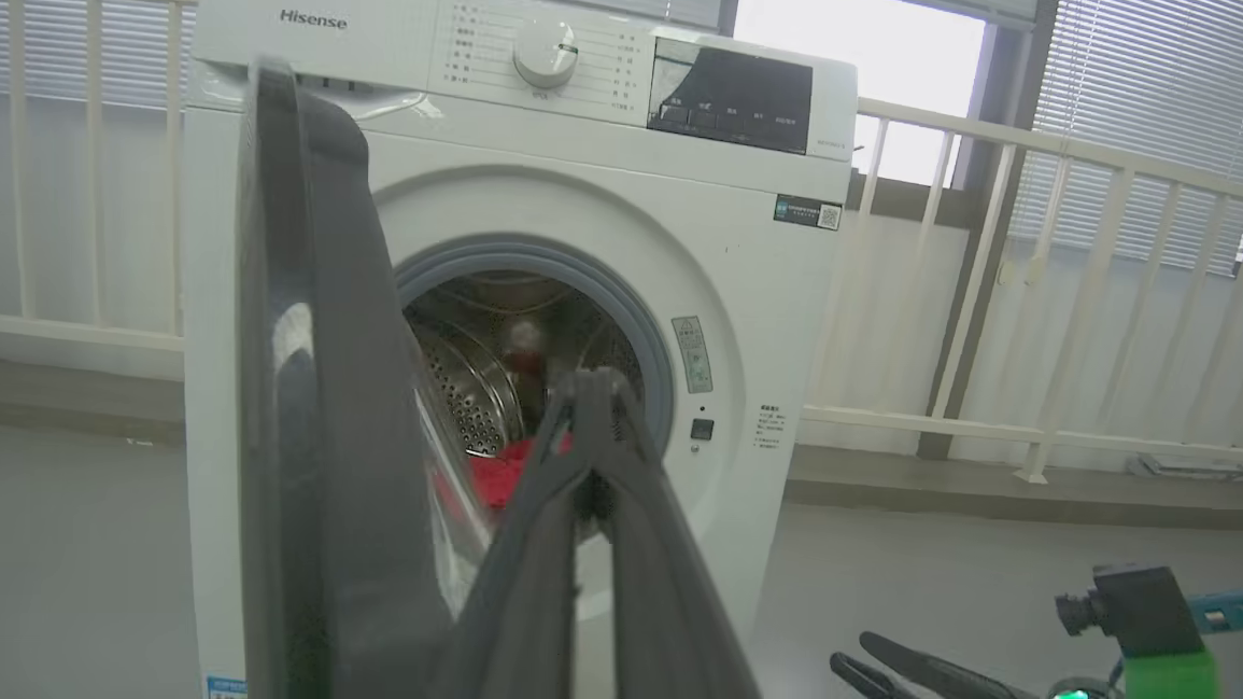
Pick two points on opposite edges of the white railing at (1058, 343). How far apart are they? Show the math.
Physical size ≈ 97.9 cm
Endpoints: (1032, 479), (1096, 146)
Size in pixels = √((1096 - 1032)² + (479 - 146)²) = 339 px
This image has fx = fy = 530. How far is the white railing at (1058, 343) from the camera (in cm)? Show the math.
Distance = focal length · physical size / size in pixels = 530 · 97.9 / 339 = 153.1 cm
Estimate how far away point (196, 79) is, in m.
0.479
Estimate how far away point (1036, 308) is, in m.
1.492
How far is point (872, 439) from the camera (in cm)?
172.8
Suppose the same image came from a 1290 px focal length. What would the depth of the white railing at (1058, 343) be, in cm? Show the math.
Distance = focal length · physical size / size in pixels = 1290 · 97.9 / 339 = 372.5 cm
